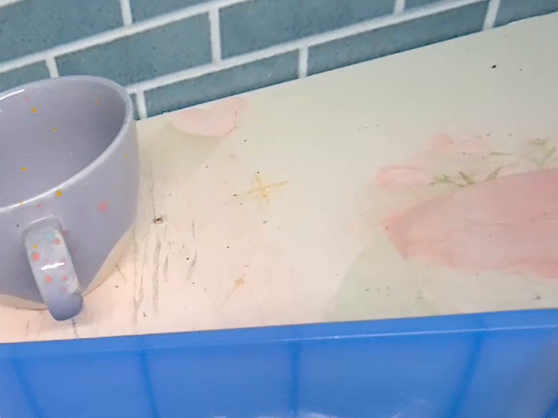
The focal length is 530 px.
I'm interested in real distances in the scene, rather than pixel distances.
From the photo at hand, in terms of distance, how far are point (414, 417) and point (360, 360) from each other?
0.106 feet

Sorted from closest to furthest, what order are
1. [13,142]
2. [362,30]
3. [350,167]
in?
[13,142] < [350,167] < [362,30]

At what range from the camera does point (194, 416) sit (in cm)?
18.8

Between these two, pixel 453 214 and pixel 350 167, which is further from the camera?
pixel 350 167

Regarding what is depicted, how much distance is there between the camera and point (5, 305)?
0.874 feet

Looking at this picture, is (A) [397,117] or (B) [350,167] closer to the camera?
(B) [350,167]

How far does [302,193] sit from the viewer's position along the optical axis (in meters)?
0.325

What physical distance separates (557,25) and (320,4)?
0.140 metres

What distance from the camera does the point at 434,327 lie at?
17.7 cm

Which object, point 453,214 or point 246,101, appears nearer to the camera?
point 453,214

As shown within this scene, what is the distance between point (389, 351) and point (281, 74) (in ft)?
1.006

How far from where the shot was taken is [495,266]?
0.917 ft

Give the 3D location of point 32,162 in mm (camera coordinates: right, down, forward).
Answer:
(-147, -31, 312)

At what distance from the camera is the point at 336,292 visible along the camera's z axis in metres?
0.268

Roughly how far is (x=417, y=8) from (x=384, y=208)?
0.650ft

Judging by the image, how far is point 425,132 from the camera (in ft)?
1.193

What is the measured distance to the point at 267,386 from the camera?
183 millimetres

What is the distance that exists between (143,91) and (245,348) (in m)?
0.291

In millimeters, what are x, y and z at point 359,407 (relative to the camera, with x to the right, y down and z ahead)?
(26, 62, 191)

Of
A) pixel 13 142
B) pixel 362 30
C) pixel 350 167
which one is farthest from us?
pixel 362 30

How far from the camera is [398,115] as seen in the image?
14.95 inches

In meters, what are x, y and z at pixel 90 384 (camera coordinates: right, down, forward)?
(-0.064, 0.057, 0.176)

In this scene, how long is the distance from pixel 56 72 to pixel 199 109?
10.8 cm
